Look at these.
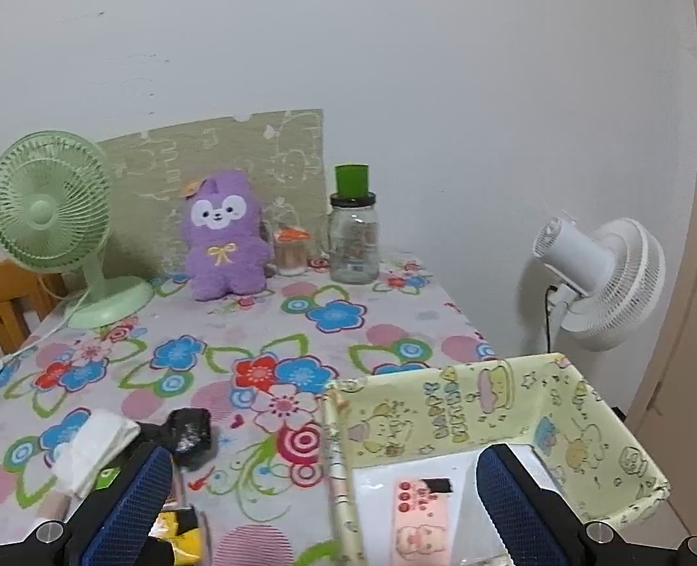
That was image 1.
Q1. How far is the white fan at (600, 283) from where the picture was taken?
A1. 0.672 metres

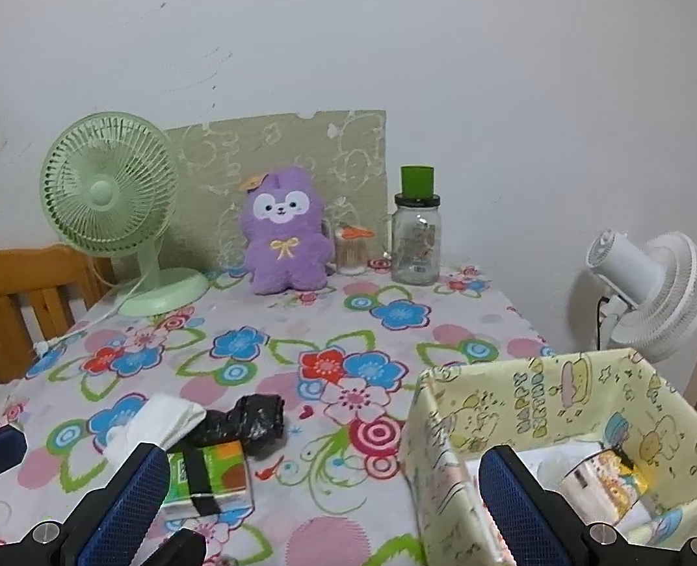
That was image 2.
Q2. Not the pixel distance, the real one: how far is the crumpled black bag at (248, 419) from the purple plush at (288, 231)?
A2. 0.374 metres

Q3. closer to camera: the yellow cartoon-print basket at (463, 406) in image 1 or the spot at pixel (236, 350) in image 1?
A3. The yellow cartoon-print basket at (463, 406) in image 1

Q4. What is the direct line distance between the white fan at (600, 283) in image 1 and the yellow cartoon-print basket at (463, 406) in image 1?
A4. 0.570 metres

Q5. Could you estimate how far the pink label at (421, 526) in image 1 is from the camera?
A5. 0.235 metres

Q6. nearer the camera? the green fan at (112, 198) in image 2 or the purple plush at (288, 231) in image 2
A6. The green fan

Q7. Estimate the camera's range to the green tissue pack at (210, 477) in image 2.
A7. 0.257 metres

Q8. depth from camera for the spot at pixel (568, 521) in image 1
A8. 0.067 metres

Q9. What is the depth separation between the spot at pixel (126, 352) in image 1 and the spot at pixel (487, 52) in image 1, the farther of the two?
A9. 0.178 metres

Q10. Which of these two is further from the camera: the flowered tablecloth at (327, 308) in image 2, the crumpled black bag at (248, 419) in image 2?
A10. The flowered tablecloth

